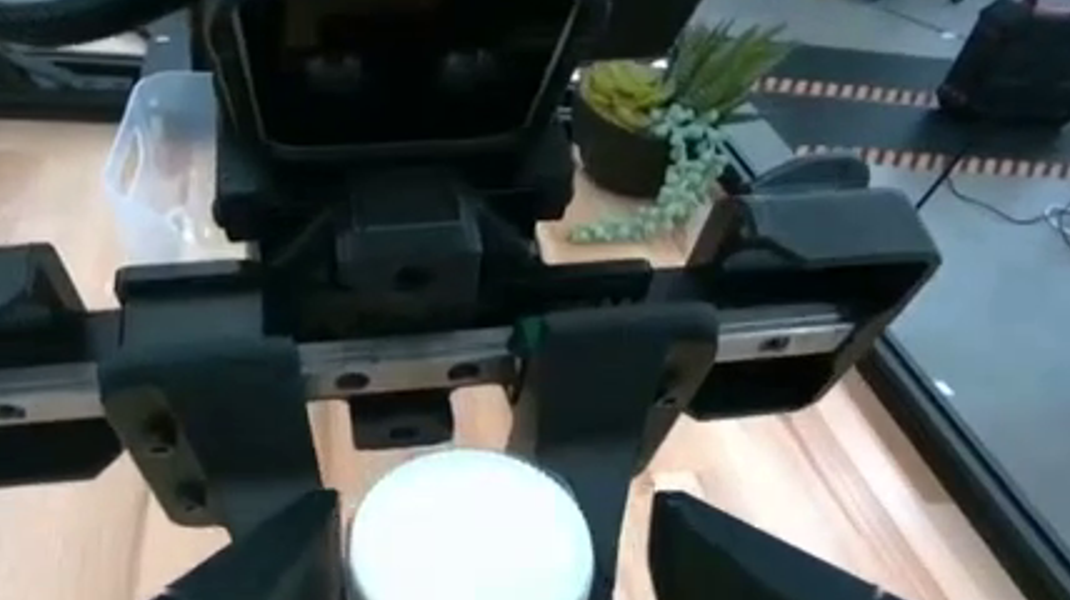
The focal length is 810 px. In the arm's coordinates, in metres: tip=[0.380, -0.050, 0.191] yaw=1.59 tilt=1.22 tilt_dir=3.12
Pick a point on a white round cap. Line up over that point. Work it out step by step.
White round cap: at (471, 561)
Spot straight below the gripper: (509, 521)
Offset right in the picture: about -0.007 m
Offset up in the picture: about -0.015 m
Picture right, in the arm's axes = (cos(yaw), sin(yaw)) = (cos(1.59), sin(1.59)) = (-0.019, 1.000)
Picture up, in the arm's axes = (-sin(yaw), cos(yaw)) = (-1.000, -0.019)
Move = offset right * picture right + offset up * picture up = -0.007 * (-0.019, 1.000) + (-0.015) * (-1.000, -0.019) = (0.015, -0.007) m
Goal = tip + move = (0.380, -0.050) + (0.015, -0.007) = (0.395, -0.057) m
Length of the move = sqrt(0.015^2 + (-0.007)^2) = 0.017 m
Lined up already (within 0.02 m)? 0.017 < 0.02, so yes
